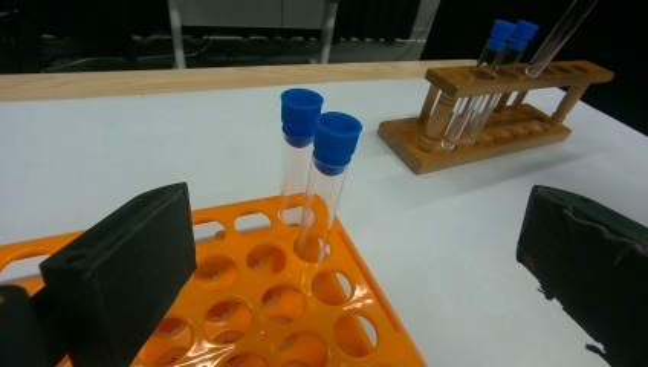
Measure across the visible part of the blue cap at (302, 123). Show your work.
Physical size ≈ 2.2 cm
Edges: (302, 89), (302, 146)
Size in pixels = 146 - 89 = 57 px
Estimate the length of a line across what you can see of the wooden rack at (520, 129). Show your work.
Physical size ≈ 25.6 cm
Edges: (378, 132), (610, 78)
Size in pixels = √((610 - 378)² + (132 - 78)²) = 238 px
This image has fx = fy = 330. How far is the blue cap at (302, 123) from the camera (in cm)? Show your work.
Depth = focal length × physical size / size in pixels = 330 × 2.2 / 57 = 12.7 cm
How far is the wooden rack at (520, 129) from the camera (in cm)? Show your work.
Depth = focal length × physical size / size in pixels = 330 × 25.6 / 238 = 35.5 cm
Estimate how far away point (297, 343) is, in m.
0.13
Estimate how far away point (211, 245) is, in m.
0.15
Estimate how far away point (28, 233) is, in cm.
19.4
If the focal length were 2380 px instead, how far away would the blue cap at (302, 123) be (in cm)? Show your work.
Depth = focal length × physical size / size in pixels = 2380 × 2.2 / 57 = 91.9 cm
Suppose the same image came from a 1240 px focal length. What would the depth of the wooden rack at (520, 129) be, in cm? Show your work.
Depth = focal length × physical size / size in pixels = 1240 × 25.6 / 238 = 133.4 cm
